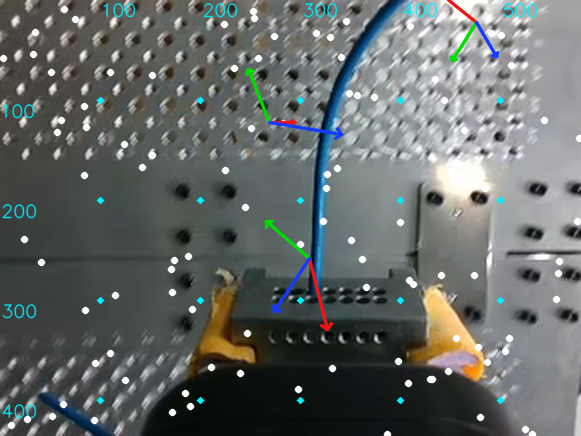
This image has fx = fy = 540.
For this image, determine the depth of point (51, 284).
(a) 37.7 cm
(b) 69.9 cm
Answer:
(a)
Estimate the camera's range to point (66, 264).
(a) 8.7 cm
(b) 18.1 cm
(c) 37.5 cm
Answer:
(c)
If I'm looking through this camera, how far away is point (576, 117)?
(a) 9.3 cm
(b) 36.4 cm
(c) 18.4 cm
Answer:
(b)
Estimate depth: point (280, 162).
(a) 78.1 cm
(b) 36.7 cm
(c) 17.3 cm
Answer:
(b)
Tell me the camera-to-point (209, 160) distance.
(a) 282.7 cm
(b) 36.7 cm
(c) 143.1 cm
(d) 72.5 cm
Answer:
(b)
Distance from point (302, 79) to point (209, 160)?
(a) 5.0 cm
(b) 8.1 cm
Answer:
(b)
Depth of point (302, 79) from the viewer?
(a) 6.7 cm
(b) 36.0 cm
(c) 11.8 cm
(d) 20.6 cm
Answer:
(b)
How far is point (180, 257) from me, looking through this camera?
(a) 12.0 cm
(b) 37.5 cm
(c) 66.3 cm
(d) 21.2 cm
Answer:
(b)
